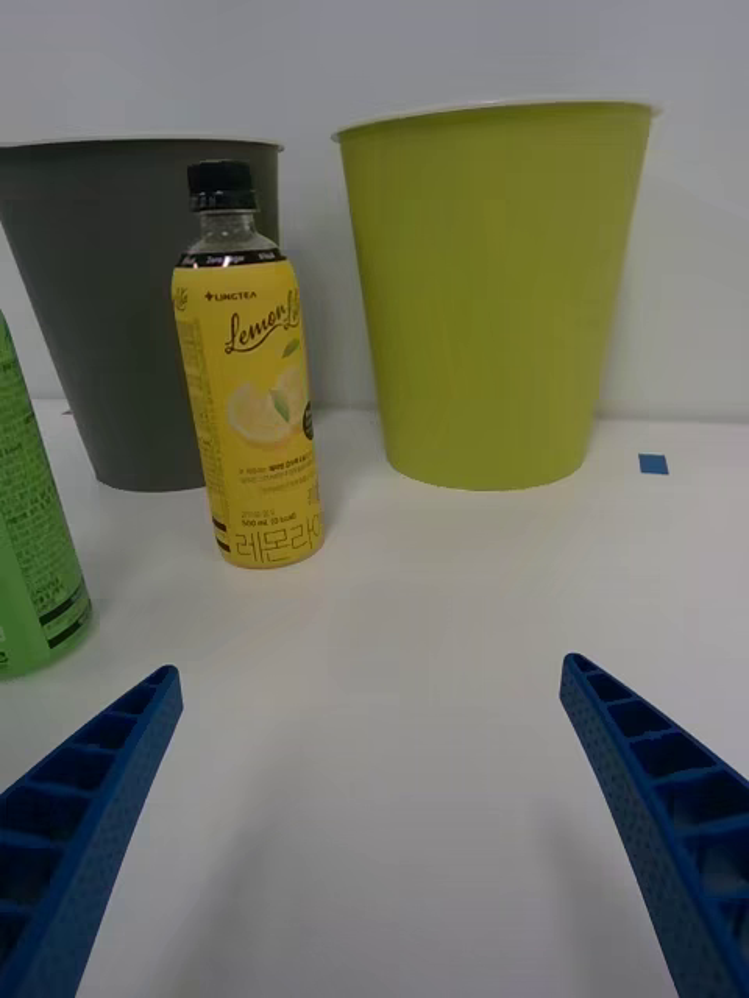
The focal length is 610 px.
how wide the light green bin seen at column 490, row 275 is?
About 16.7 cm
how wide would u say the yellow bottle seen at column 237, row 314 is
About 6.1 cm
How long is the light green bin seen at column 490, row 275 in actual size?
About 23.4 cm
